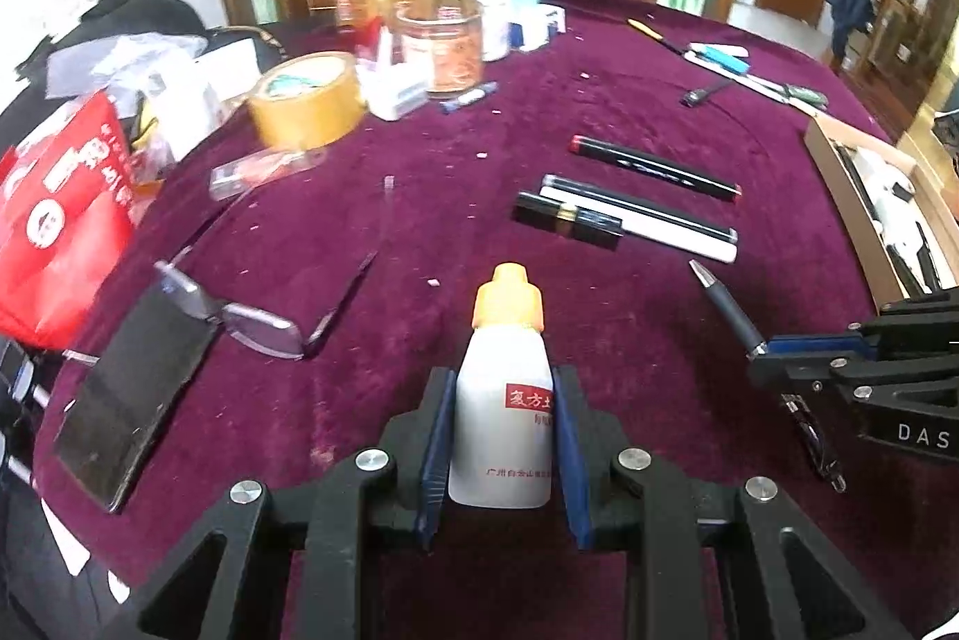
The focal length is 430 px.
**The white-black marker at 648,221 should sit in the middle of the final image. Trimming is not allowed, only adding canvas: which side, left or right?**
right

**Towing the small white bottle at 502,422 and the black marker at 655,167 away from the lens together, is the small white bottle at 502,422 the trailing one?**
yes

**Which side of the wooden tray at 863,214 do I nudge, left or right, so it ends up closer to the middle of the image?**
right

